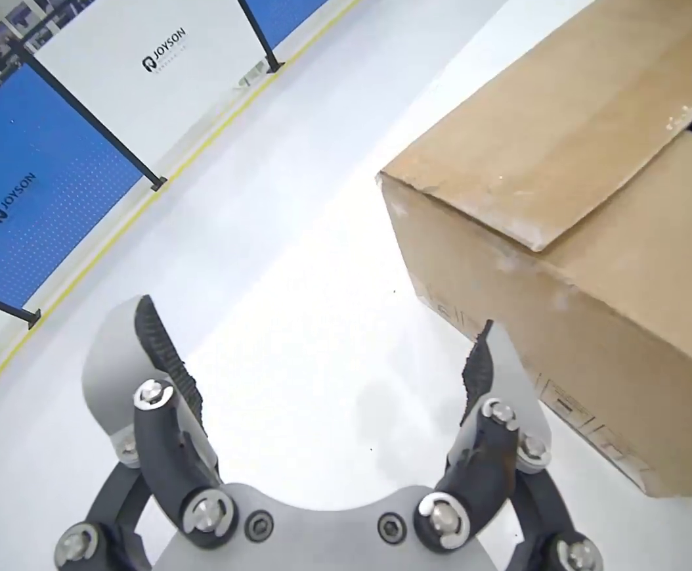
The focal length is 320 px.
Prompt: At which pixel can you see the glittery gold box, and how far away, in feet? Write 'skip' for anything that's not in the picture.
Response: skip

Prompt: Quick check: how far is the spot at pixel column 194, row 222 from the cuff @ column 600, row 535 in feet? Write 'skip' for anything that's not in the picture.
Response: skip

